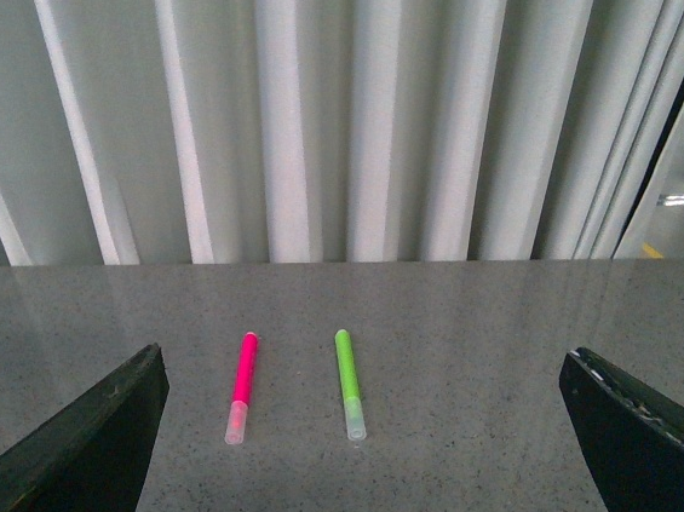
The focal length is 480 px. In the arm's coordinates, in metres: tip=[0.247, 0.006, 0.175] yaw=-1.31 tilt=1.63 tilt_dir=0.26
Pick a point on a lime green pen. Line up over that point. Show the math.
Lime green pen: pixel (354, 410)
Going straight down, the gripper lands: below the image
Error right in the image: about 0.019 m
Error up in the image: about 0.238 m
Image right, in the arm's axes = (cos(yaw), sin(yaw)) = (cos(-1.31), sin(-1.31)) = (0.258, -0.966)
Image up, in the arm's axes = (-sin(yaw), cos(yaw)) = (0.966, 0.258)
Move = error right * image right + error up * image up = 0.019 * (0.258, -0.966) + 0.238 * (0.966, 0.258) = (0.235, 0.043) m
Goal = tip + move = (0.247, 0.006) + (0.235, 0.043) = (0.482, 0.049) m
Distance to move = sqrt(0.235^2 + 0.043^2) = 0.239 m
Lined up already (within 0.02 m)? 0.239 >= 0.02, so no
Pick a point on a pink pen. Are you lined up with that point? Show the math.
Pink pen: pixel (243, 385)
Going straight down, the gripper lands: below the image
Error right in the image: about -0.082 m
Error up in the image: about 0.268 m
Image right, in the arm's axes = (cos(yaw), sin(yaw)) = (cos(-1.31), sin(-1.31)) = (0.258, -0.966)
Image up, in the arm's axes = (-sin(yaw), cos(yaw)) = (0.966, 0.258)
Move = error right * image right + error up * image up = -0.082 * (0.258, -0.966) + 0.268 * (0.966, 0.258) = (0.238, 0.148) m
Goal = tip + move = (0.247, 0.006) + (0.238, 0.148) = (0.485, 0.154) m
Distance to move = sqrt(0.238^2 + 0.148^2) = 0.280 m
Lined up (within 0.02 m)? 0.280 >= 0.02, so no
